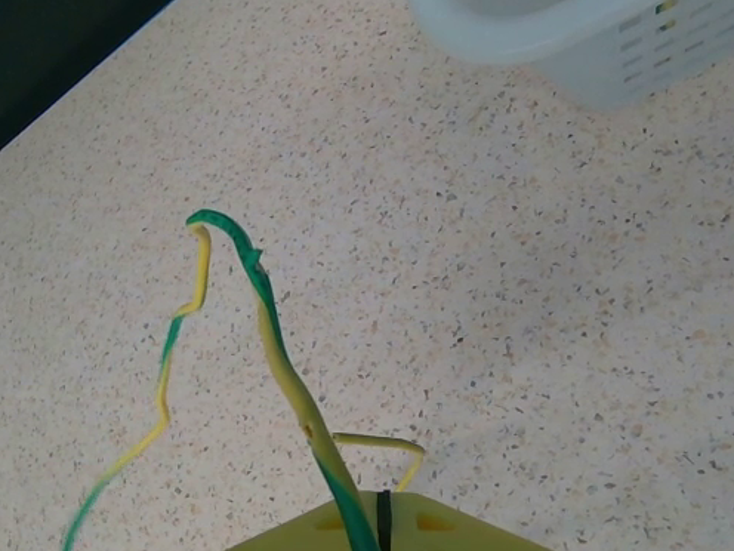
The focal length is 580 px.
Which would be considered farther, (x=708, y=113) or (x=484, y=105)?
(x=484, y=105)

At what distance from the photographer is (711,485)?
18.8cm

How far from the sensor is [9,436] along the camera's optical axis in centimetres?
40.0

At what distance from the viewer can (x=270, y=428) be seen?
0.946ft

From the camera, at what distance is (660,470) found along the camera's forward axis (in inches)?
7.74

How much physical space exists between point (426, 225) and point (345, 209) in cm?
5.0

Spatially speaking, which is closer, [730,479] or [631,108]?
[730,479]

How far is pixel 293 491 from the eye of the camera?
0.888 feet

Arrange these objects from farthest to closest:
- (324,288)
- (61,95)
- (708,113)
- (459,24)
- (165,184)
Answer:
(61,95) → (165,184) → (324,288) → (708,113) → (459,24)

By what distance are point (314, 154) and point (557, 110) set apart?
0.134 m

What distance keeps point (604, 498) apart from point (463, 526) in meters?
0.154

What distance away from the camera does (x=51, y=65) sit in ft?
1.664

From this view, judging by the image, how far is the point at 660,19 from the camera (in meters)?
0.174

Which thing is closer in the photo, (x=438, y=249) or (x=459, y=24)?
(x=459, y=24)

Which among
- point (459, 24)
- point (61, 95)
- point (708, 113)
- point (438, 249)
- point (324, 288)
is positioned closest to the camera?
point (459, 24)

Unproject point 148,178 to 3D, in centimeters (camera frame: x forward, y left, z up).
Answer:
(40.5, 15.0, 6.6)

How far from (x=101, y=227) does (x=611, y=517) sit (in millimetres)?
372

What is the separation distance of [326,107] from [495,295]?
6.19 inches

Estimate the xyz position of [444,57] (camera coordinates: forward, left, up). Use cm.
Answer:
(30.2, -4.0, 11.2)

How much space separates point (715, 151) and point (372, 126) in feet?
0.537

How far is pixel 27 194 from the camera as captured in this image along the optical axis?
0.486m

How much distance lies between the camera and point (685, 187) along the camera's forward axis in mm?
222

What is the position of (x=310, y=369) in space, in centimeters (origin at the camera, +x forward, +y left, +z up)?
(28.7, 2.8, -4.7)
